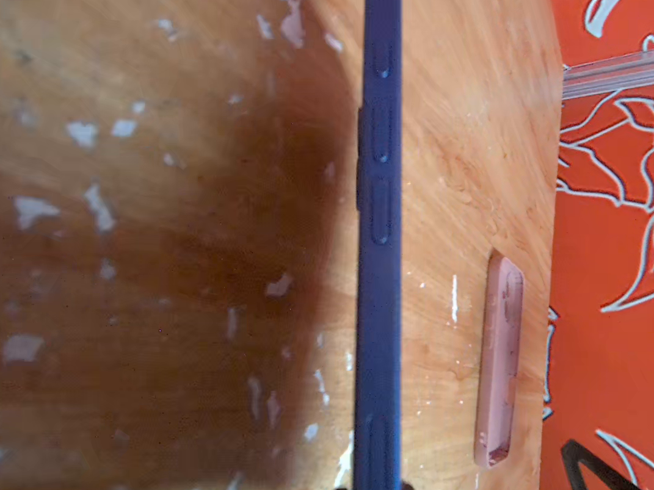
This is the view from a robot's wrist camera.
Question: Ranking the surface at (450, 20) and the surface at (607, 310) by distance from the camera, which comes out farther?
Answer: The surface at (607, 310) is the more distant one.

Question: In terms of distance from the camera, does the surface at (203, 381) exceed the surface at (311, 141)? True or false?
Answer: False.

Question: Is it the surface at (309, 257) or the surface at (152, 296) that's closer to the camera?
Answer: The surface at (152, 296).

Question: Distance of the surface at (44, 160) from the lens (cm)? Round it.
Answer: 8 cm.

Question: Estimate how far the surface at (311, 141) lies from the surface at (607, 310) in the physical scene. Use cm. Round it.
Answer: approx 61 cm

